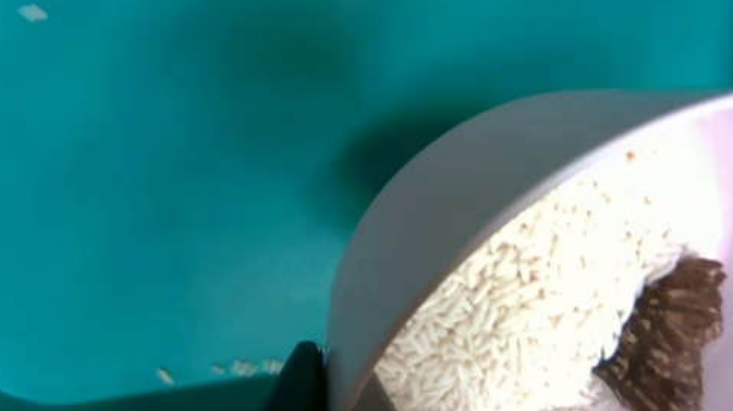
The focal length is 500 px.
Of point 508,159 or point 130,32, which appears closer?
point 508,159

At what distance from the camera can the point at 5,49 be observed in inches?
5.40

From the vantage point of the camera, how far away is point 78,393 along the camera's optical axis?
182 mm

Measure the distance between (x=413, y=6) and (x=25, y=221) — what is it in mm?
146

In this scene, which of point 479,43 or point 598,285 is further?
point 479,43

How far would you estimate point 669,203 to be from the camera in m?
0.123

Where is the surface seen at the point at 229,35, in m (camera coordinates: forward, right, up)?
(0.148, -0.043, 0.053)

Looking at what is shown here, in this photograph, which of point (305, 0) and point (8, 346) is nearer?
point (305, 0)

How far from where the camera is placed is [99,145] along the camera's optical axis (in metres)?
0.152

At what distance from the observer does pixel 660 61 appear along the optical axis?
0.582ft

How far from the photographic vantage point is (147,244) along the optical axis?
16.7 cm

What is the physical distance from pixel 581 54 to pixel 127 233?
0.167m

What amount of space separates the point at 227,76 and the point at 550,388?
12.9 centimetres

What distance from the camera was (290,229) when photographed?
17.4 centimetres

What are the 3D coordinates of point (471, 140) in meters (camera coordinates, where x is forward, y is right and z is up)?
(0.092, 0.019, 0.012)

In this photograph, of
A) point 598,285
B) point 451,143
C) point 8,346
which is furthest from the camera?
point 8,346

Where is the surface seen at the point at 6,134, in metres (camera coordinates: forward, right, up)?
(0.145, -0.113, 0.022)

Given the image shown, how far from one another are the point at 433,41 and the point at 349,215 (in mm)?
65

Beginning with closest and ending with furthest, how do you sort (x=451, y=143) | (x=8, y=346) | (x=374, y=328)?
(x=374, y=328), (x=451, y=143), (x=8, y=346)

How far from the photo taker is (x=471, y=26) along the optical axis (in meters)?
0.161

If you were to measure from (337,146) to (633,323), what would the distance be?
99 millimetres

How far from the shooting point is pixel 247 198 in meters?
0.168

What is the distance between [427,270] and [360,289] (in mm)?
19
